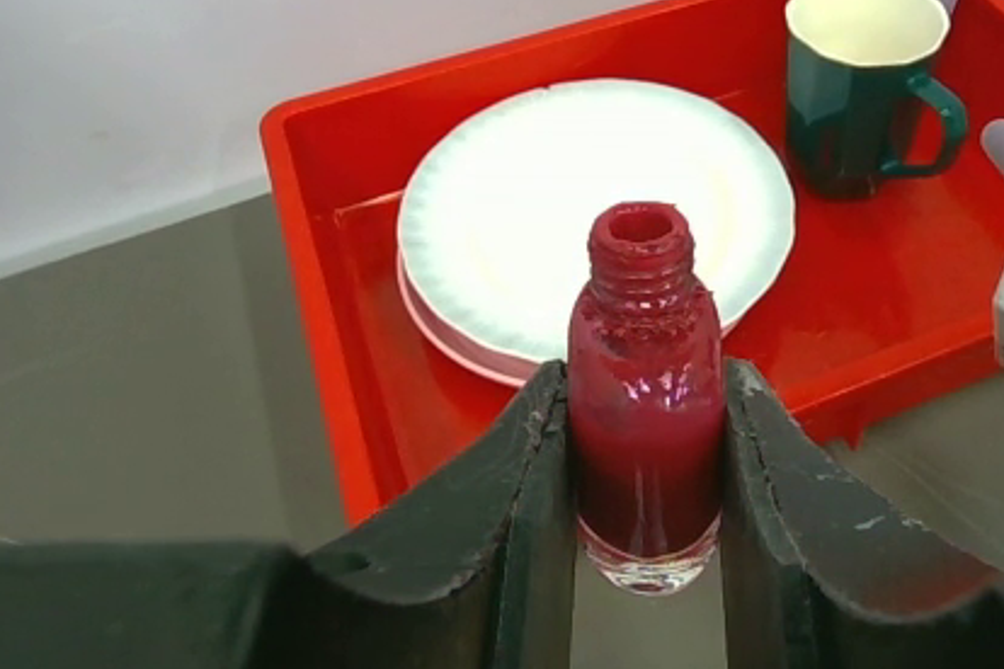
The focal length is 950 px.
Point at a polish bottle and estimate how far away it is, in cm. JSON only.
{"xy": [643, 347], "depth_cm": 11.2}
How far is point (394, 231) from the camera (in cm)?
56.4
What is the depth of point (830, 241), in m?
0.544
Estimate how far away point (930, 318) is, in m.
0.506
